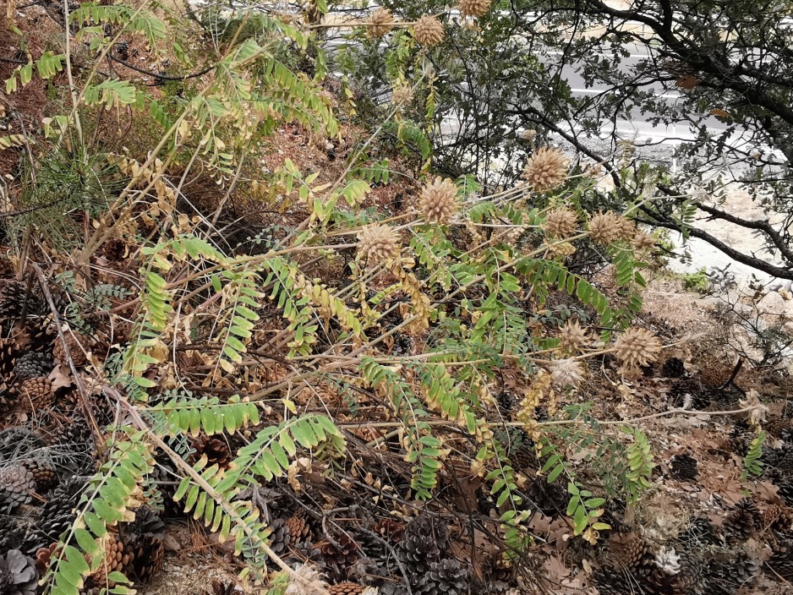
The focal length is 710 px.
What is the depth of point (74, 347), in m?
2.396
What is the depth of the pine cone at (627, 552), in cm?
249.8
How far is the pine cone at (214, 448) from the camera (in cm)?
217.0
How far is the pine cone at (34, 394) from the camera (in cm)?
229.7
